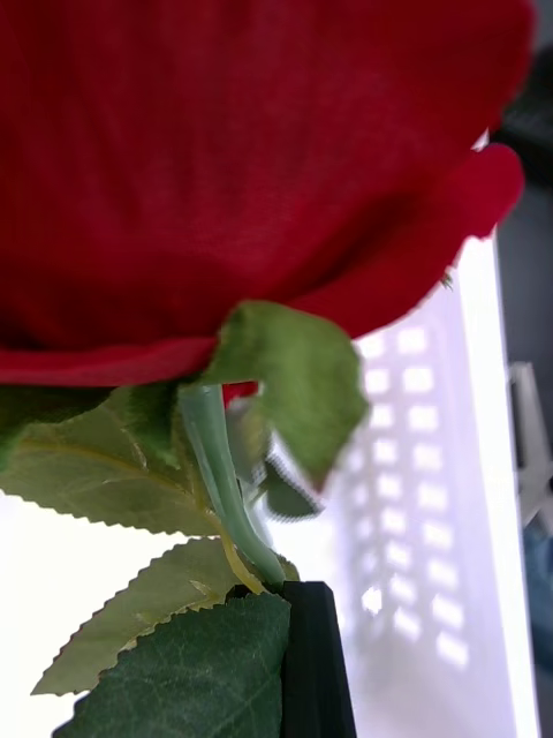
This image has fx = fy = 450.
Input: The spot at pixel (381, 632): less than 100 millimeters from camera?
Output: no
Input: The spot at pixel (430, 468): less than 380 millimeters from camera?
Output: yes
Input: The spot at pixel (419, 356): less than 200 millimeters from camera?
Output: no
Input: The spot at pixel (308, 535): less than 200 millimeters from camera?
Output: no
